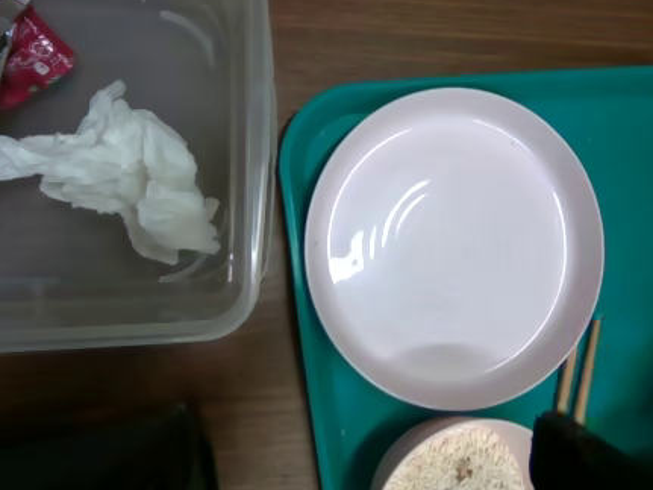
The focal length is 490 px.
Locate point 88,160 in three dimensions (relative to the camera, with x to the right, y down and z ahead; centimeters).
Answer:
(-10.7, -3.8, 23.2)

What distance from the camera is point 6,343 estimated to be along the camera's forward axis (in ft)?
0.539

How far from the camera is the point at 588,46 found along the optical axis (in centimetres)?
32.5

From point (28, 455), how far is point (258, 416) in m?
0.113

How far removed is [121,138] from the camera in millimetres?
232

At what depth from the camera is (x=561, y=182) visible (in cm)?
29.8

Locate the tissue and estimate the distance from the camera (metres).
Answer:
(131, 170), 0.234 metres

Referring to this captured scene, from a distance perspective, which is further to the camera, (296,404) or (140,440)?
(296,404)

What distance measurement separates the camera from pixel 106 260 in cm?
26.8

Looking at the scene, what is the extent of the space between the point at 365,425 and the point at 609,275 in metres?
0.192

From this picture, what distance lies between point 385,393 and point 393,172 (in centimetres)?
13.1

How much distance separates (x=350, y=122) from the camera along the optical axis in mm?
290

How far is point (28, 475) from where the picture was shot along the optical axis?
0.818 feet

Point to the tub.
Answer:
[247,161]

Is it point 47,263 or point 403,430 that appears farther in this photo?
point 403,430

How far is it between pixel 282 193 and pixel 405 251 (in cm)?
7.9

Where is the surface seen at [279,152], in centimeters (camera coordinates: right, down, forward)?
(-2.6, -5.2, 28.4)

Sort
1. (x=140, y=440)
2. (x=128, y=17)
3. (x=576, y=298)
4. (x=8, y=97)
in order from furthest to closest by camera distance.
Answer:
1. (x=576, y=298)
2. (x=128, y=17)
3. (x=8, y=97)
4. (x=140, y=440)

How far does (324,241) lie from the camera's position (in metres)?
0.278
